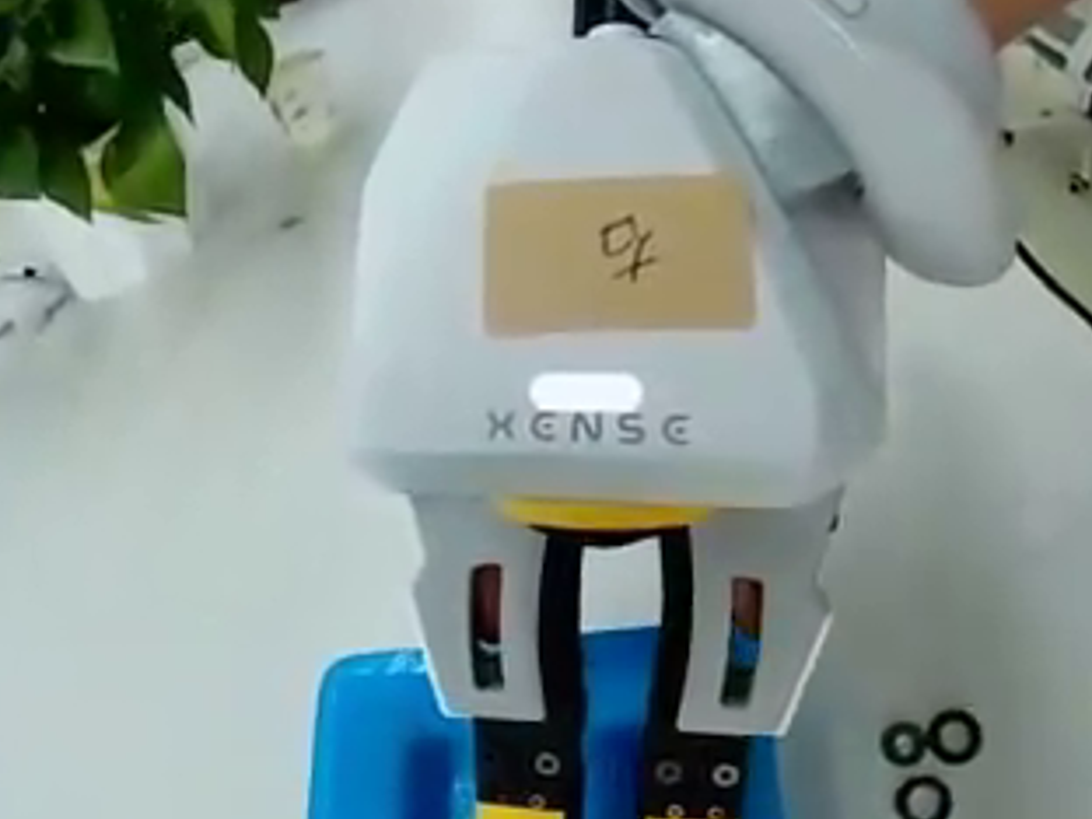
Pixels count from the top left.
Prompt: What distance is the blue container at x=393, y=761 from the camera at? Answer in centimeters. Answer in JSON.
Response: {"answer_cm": 22.1}

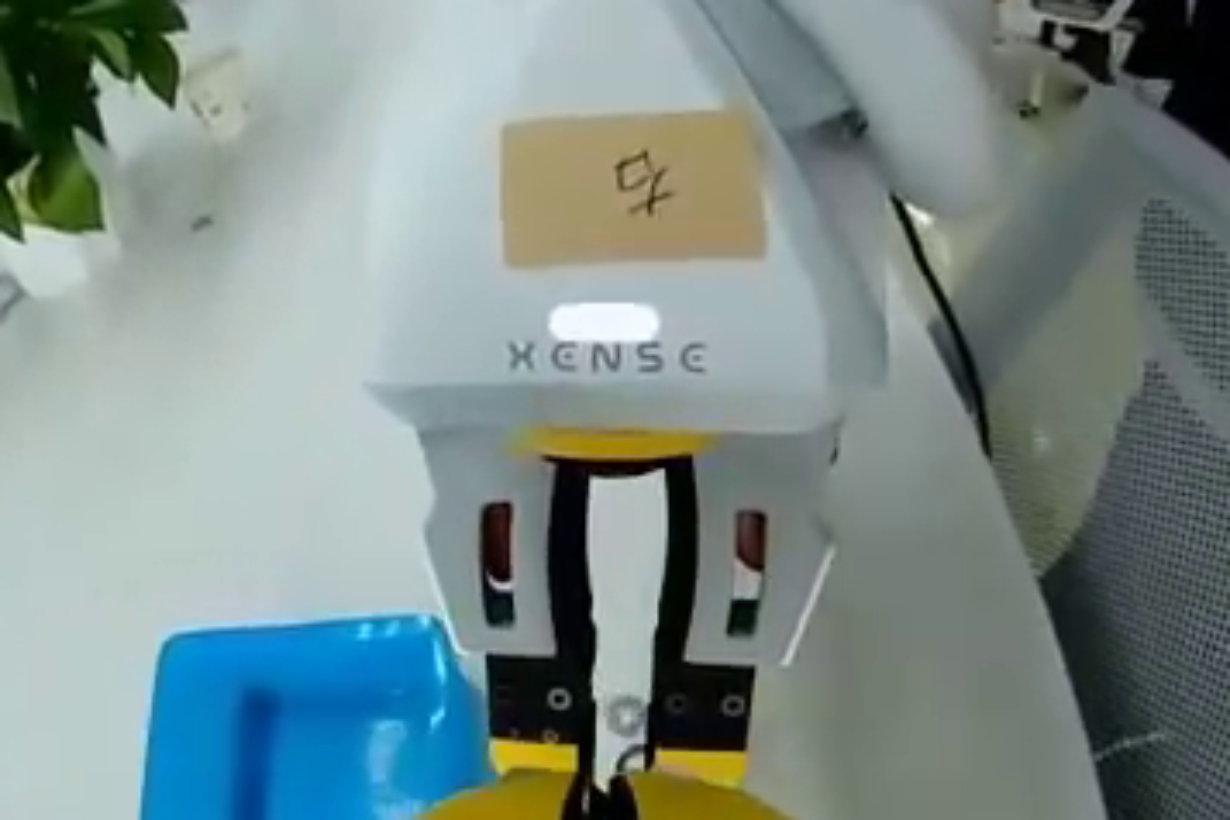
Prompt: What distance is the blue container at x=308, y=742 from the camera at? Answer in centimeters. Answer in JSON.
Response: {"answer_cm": 25.9}

